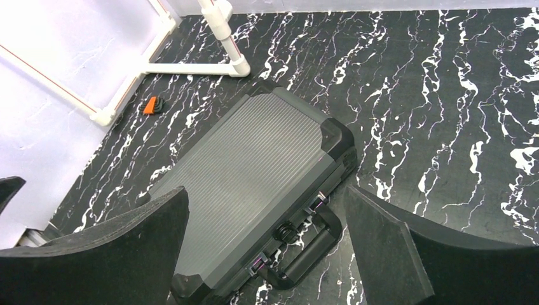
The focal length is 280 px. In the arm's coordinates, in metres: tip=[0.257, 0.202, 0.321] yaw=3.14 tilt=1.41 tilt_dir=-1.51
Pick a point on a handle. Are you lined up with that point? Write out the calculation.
Handle: pixel (285, 279)
Spot straight below the gripper: (340, 266)
Error right in the image ≈ -0.076 m
Error up in the image ≈ -0.016 m
Image right, in the arm's axes = (cos(yaw), sin(yaw)) = (cos(3.14), sin(3.14)) = (-1.000, 0.002)
Image up, in the arm's axes = (-sin(yaw), cos(yaw)) = (-0.002, -1.000)
Move = error right · image right + error up · image up = -0.076 · (-1.000, 0.002) + (-0.016) · (-0.002, -1.000) = (0.076, 0.016) m
Target = tip + move = (0.257, 0.202) + (0.076, 0.016) = (0.333, 0.218) m
Length of the move = √(0.076² + 0.016²) = 0.078 m
Lined up (within 0.02 m)? 0.078 ≥ 0.02, so no
